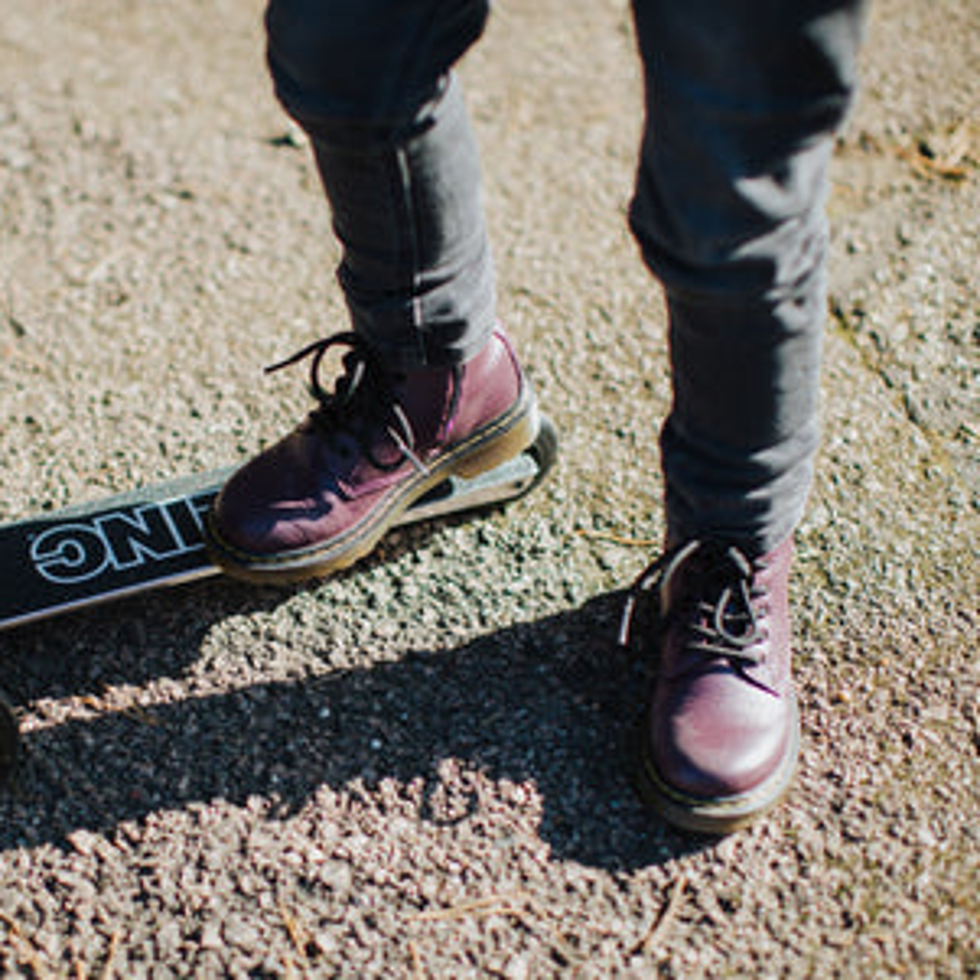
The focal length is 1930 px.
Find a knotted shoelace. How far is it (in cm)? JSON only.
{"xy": [356, 398], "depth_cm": 125.4}
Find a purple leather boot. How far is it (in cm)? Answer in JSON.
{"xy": [366, 457], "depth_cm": 125.3}
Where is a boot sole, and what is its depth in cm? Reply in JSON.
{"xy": [389, 506], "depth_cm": 127.1}
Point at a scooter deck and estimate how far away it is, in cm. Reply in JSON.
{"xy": [164, 538], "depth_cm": 128.5}
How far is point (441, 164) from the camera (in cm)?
115.3
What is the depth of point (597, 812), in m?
1.161
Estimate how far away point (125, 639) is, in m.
1.262
